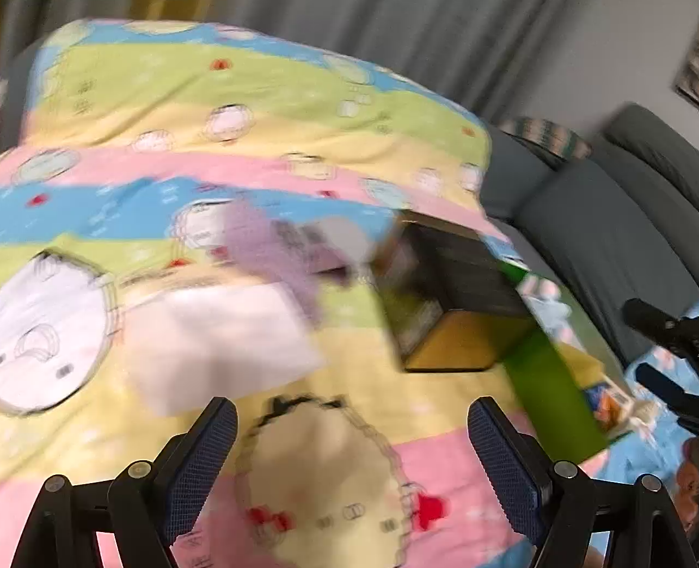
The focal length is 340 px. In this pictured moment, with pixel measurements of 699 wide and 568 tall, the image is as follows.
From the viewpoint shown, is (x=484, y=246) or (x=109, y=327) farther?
(x=484, y=246)

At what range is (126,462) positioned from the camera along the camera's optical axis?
155mm

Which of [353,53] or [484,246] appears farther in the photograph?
[353,53]

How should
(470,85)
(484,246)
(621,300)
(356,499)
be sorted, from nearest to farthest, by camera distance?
(356,499) → (484,246) → (621,300) → (470,85)

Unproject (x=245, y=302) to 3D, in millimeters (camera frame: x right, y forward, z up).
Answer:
(-70, 219, -12)

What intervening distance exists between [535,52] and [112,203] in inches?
62.05

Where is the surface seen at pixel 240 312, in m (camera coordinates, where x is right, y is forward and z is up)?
(-0.072, 0.214, -0.018)

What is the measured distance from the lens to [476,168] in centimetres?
74.7

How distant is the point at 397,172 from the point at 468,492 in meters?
0.585

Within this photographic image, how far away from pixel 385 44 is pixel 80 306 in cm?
110.4

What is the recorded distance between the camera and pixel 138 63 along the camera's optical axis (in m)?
0.369

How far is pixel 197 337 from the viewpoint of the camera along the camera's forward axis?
0.601 feet

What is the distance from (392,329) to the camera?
1.062 ft

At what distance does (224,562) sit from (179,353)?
5.02 inches

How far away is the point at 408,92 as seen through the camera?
0.629 m

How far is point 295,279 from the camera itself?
0.761 feet

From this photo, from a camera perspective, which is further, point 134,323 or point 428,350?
point 428,350

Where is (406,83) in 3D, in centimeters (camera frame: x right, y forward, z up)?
(12.4, 64.9, 45.2)

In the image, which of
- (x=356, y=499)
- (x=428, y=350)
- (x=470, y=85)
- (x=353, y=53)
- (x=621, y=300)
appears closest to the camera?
(x=356, y=499)

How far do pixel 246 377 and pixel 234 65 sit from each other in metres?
0.514

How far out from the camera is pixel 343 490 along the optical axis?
0.648ft

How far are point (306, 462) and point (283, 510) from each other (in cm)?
3.9

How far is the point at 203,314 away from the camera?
202mm
